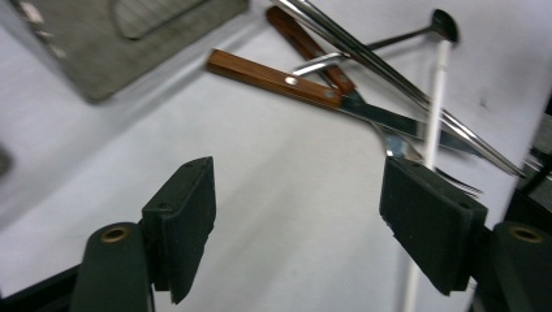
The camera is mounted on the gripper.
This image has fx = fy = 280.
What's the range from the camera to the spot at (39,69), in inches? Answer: approximately 7.1 inches
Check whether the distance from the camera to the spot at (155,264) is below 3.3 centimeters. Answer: no
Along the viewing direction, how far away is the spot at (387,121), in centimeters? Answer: approximately 19.6 centimeters
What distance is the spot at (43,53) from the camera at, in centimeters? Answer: approximately 16.2 centimeters
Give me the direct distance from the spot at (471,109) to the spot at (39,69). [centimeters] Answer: approximately 31.6 centimeters
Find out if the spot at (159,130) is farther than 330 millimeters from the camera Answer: no
